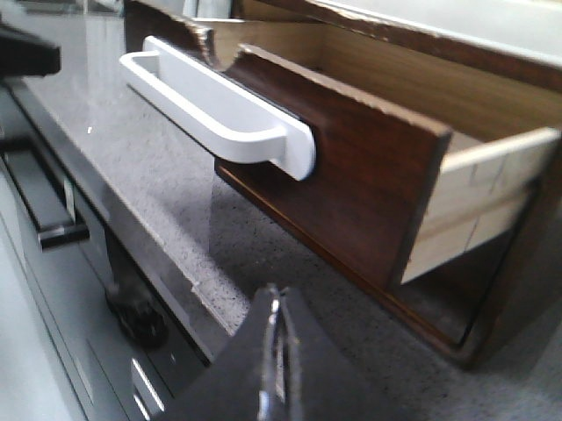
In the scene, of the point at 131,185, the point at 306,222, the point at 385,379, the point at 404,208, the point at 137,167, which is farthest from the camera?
the point at 137,167

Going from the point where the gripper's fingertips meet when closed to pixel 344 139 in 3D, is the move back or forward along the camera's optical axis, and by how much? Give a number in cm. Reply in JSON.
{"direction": "forward", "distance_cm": 7.1}

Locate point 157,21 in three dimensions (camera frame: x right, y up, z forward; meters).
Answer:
(-0.092, 0.131, 0.314)

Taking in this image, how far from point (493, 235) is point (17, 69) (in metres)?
0.346

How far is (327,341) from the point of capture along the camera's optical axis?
0.276 feet

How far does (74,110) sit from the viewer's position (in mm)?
641

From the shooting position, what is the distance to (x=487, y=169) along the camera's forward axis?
196 millimetres

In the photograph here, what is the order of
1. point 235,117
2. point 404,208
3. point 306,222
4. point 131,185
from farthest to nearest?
point 131,185 → point 235,117 → point 306,222 → point 404,208

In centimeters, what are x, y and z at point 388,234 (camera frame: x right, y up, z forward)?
(4.4, -1.4, 18.0)

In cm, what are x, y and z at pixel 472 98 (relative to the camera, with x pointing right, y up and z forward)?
(15.7, 8.6, 36.0)

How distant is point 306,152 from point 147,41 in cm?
19.4

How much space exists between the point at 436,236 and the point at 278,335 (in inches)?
4.98

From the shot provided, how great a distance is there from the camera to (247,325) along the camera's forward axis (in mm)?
90

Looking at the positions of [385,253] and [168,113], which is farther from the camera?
[168,113]

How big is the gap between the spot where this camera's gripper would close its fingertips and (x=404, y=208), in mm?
77

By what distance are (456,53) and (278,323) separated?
0.236m

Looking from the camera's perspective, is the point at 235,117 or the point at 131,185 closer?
the point at 235,117

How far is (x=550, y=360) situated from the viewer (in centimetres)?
33.1

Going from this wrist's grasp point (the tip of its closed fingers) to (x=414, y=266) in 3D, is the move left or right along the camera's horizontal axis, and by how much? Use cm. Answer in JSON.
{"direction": "right", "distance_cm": 5.9}

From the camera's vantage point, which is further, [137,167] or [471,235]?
[137,167]

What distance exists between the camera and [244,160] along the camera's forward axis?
0.692 feet

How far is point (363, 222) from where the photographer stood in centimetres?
19.0

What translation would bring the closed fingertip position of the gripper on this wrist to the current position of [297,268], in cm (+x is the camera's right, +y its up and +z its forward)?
(1.1, -2.9, 26.9)

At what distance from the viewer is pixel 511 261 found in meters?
0.264

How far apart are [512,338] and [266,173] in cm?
24.7

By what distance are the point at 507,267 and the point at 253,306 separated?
0.222m

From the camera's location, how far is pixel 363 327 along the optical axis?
33.3 cm
